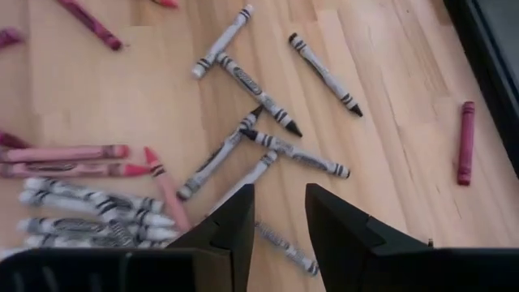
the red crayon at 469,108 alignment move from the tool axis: 19 cm to the right, then 0 cm up
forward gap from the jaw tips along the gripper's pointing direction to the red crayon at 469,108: 15 cm
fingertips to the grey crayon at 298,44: 16 cm
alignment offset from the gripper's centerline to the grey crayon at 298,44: 2 cm to the right, then 6 cm up
